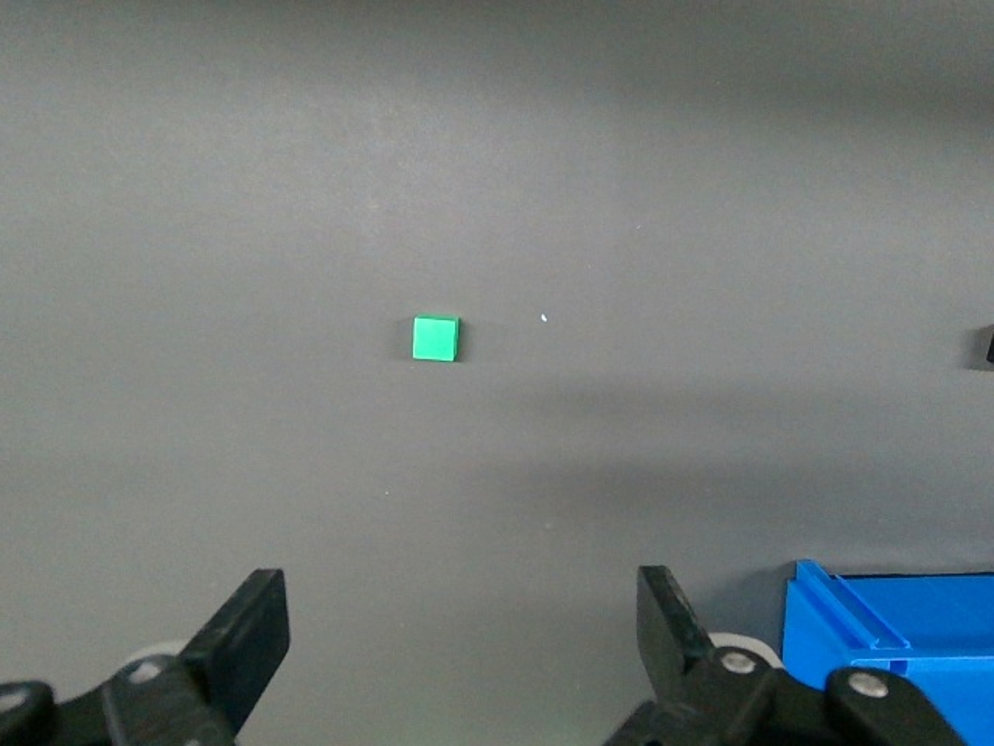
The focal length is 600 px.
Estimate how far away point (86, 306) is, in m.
0.55
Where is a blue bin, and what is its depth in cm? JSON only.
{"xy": [923, 628], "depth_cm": 50.2}
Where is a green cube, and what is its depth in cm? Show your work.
Location: (437, 333)
Endpoints: (413, 338), (457, 338)
Span in the image = 457 - 413 = 44 px
Actual span ≈ 3.8 cm
Depth = focal length * actual span / span in the image = 600 * 3.8 / 44 = 51.8 cm
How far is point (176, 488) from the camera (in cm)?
58.2
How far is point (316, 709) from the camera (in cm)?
62.9
